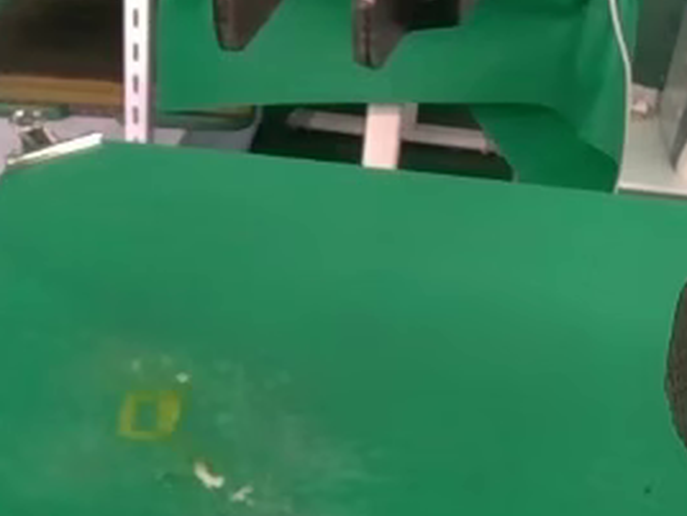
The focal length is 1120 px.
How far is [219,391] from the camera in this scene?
0.59m

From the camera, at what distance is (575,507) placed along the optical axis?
0.56 meters

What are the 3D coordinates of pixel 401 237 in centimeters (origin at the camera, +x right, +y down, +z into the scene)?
(3.5, -1.4, 73.4)

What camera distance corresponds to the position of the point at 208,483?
0.54 m

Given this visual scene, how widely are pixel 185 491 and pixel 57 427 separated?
0.256 feet

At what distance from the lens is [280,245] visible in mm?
712

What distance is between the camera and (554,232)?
0.76 meters

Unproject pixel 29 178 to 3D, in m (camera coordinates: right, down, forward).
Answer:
(-0.215, -0.054, 0.743)

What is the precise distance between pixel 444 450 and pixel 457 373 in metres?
0.06

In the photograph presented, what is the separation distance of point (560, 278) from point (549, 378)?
10.1 cm

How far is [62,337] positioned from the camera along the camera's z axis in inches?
24.18

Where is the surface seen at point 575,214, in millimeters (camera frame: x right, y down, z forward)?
(156, -30, 784)

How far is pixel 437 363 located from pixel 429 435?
0.06 metres

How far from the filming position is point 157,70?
4.382 feet

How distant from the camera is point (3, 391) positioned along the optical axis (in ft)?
1.88

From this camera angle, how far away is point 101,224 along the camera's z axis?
70.7 cm

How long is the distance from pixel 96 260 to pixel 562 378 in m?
0.28
